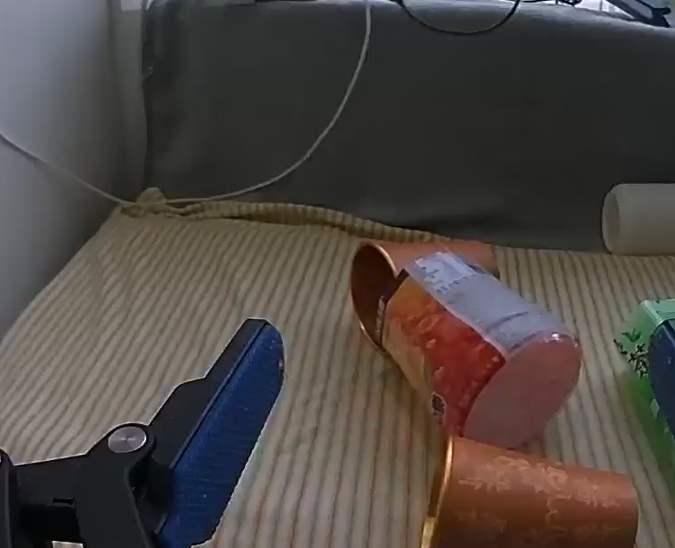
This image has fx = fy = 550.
Q1. So how far is pixel (189, 224) from pixel (173, 437)?
[a] 44.8 centimetres
[b] 29.2 centimetres
A1. [a] 44.8 centimetres

Q2. Need to know the nearer one: pixel (338, 96) or pixel (494, 492).
[a] pixel (494, 492)
[b] pixel (338, 96)
A2. [a] pixel (494, 492)

Q3. Estimate the distance that separates pixel (338, 96) and pixel (494, 492).
[a] 130.6 centimetres
[b] 20.4 centimetres
[c] 37.9 centimetres
[d] 70.3 centimetres
A3. [c] 37.9 centimetres

Q4. Depth reading at pixel (546, 225)?
[a] 161.9 centimetres
[b] 89.8 centimetres
[c] 49.8 centimetres
A4. [c] 49.8 centimetres

Q5. Looking at this photo, is pixel (612, 384) or pixel (189, 224) farther from where the picture was taken?
[a] pixel (612, 384)
[b] pixel (189, 224)
A5. [b] pixel (189, 224)

Q6. which is deeper pixel (173, 437) or pixel (561, 28)
[a] pixel (561, 28)
[b] pixel (173, 437)
A6. [a] pixel (561, 28)

Q7. I need the actual distance from pixel (561, 28) to pixel (612, 384), not the on-screen one.
[a] 30.4 centimetres
[b] 42.9 centimetres
[c] 21.5 centimetres
A7. [a] 30.4 centimetres

